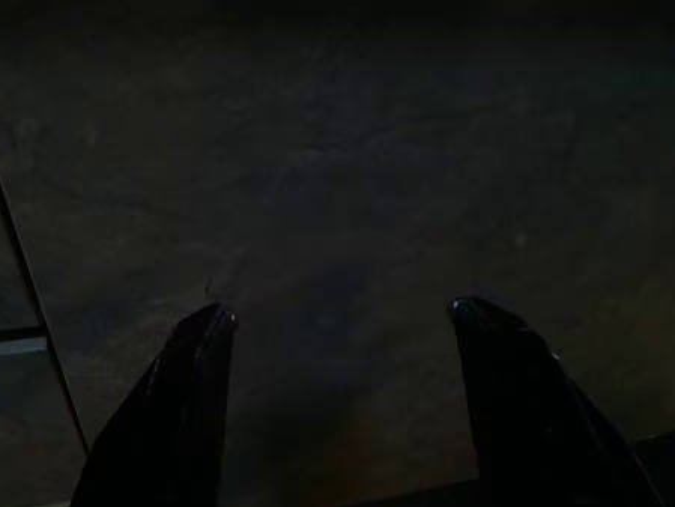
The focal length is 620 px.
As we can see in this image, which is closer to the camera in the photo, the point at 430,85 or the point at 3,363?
the point at 430,85

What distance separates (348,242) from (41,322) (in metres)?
0.12

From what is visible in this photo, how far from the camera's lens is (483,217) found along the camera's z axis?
245 mm

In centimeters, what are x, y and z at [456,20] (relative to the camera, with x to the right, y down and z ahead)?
(3.4, -6.7, 17.6)

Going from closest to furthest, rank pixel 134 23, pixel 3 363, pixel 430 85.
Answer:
pixel 134 23, pixel 430 85, pixel 3 363

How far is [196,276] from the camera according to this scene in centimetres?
22.7

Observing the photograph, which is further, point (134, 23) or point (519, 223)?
point (519, 223)

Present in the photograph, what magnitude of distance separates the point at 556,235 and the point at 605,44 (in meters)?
0.09

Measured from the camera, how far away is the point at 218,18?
157mm

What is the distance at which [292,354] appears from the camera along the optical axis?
0.28m

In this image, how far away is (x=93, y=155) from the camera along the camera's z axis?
0.18m

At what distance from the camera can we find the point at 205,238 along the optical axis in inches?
8.41

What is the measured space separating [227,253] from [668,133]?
0.567 feet

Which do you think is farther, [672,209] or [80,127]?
[672,209]

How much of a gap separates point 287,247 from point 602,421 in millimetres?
160

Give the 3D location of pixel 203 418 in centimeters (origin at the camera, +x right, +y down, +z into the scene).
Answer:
(-1.9, 2.3, 8.7)

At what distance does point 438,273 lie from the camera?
26.5 cm

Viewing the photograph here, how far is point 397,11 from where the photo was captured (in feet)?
0.55

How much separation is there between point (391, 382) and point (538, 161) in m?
0.15

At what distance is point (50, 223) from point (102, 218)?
0.02 m

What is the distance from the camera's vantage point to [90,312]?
227 mm

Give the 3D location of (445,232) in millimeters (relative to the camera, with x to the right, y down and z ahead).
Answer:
(43, -8, 246)

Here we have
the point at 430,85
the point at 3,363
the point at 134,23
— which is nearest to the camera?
the point at 134,23
